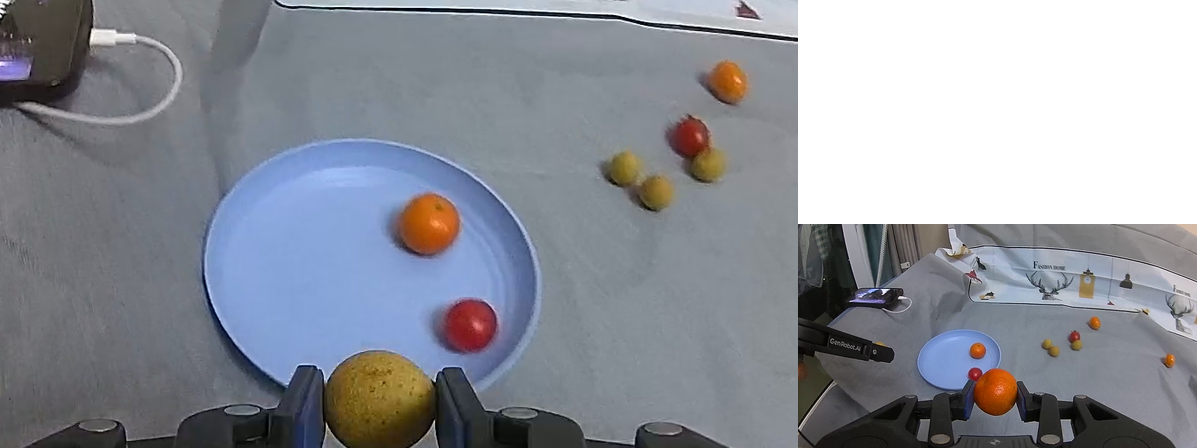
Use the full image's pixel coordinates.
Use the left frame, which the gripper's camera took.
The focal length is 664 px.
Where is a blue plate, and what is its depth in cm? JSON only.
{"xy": [305, 242], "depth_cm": 40.3}
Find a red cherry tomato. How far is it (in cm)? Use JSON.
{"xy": [472, 324], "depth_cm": 36.3}
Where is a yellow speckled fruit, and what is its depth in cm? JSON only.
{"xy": [381, 403], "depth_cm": 13.1}
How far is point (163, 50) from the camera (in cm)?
28.4
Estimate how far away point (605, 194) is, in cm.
47.7
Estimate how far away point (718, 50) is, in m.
0.611
